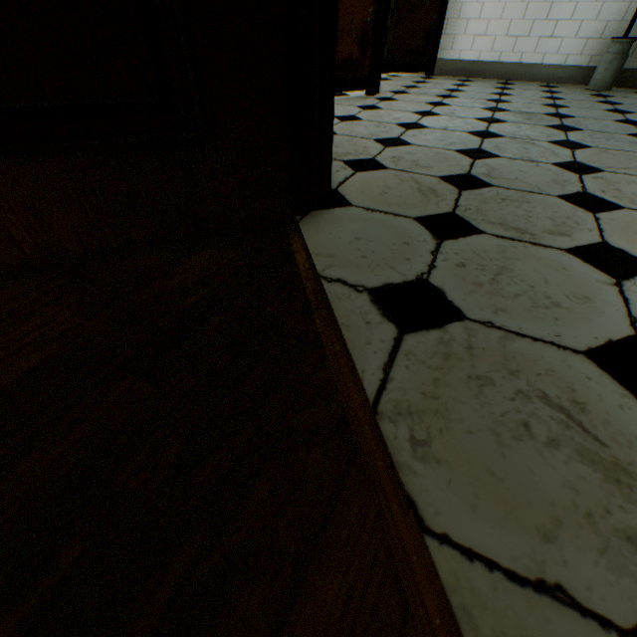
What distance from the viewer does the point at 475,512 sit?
392 mm

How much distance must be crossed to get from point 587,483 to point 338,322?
43 cm

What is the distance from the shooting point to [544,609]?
0.33 m

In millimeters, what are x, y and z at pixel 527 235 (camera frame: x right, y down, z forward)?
(602, -240, 919)

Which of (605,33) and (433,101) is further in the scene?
(605,33)

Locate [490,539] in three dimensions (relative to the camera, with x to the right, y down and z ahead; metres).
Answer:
(0.20, 0.26, 0.37)

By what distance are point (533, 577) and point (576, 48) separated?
4886 millimetres

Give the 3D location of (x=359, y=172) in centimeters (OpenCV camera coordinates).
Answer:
(17, -59, 129)

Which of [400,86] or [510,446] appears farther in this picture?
[400,86]

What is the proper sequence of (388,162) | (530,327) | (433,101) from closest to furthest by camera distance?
(530,327), (388,162), (433,101)

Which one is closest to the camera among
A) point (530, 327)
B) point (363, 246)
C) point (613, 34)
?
point (530, 327)

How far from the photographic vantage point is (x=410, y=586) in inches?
13.3

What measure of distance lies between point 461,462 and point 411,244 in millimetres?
594

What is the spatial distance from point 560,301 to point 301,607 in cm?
74

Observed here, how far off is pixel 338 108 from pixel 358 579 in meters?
2.62

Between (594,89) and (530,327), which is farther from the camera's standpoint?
(594,89)

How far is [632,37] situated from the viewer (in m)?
3.08

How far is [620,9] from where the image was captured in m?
3.02

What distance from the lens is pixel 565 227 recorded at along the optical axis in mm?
960

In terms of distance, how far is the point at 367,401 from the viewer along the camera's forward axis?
0.50 m

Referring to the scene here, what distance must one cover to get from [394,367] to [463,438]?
150 mm

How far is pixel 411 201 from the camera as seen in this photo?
1.08 meters

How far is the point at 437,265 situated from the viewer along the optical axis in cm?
80
